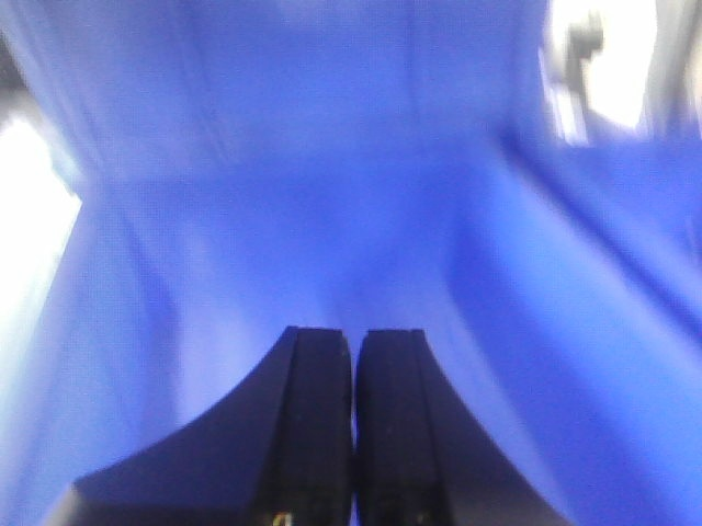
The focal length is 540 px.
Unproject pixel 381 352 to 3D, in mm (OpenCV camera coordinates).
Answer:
(8, 22, 104)

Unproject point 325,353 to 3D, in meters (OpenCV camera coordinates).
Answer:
(-0.002, 0.022, 0.103)

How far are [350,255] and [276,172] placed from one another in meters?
0.119

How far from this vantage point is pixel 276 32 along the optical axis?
444mm

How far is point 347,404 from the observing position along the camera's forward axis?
0.090 m

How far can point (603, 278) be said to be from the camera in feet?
1.159

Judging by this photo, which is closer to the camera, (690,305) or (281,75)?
(690,305)

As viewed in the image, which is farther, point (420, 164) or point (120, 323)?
point (420, 164)

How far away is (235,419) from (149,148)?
435 mm

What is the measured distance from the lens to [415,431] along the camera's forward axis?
0.082m

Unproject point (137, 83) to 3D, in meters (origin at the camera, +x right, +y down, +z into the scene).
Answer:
(-0.161, -0.125, 0.442)

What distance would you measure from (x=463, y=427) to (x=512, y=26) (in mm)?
486

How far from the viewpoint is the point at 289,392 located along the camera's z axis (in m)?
0.089

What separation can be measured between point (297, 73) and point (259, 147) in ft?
0.248

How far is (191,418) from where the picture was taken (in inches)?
17.79

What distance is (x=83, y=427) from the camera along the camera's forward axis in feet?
1.016

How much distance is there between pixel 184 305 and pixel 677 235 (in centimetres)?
55.5

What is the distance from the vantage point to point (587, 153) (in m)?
0.551

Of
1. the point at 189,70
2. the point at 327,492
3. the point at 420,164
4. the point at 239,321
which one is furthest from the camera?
the point at 239,321

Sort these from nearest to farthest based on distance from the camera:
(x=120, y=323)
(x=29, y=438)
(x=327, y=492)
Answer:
(x=327, y=492) → (x=29, y=438) → (x=120, y=323)

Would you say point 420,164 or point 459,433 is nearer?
point 459,433

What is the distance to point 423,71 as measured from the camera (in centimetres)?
49.6

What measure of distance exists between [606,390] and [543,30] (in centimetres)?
32.4
